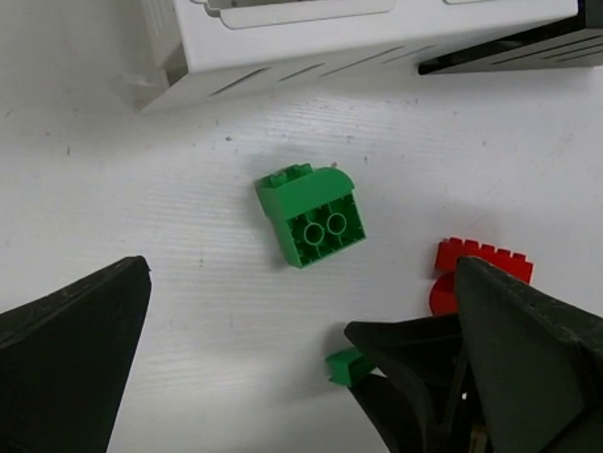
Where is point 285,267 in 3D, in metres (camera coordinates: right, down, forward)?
(-0.010, 0.025, 0.321)

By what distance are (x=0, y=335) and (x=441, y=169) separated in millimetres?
321

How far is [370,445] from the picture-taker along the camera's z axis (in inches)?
14.12

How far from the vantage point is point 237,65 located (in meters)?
0.169

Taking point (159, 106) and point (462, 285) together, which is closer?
point (462, 285)

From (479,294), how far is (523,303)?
26 mm

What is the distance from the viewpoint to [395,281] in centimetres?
35.7

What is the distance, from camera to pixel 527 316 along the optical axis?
3.83 inches

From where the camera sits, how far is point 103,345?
0.123 meters

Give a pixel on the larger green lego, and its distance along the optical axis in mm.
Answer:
(315, 220), 311 mm

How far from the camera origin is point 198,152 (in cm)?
29.4

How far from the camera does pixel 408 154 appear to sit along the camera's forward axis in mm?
353

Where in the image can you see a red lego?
[490,256]

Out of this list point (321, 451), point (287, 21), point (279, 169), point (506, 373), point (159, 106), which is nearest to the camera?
point (506, 373)

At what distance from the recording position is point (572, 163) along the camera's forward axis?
1.388ft

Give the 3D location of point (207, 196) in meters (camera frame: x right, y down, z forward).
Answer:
(-0.054, -0.017, 0.298)

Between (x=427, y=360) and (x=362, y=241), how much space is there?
94 mm

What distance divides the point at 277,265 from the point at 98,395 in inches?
7.93
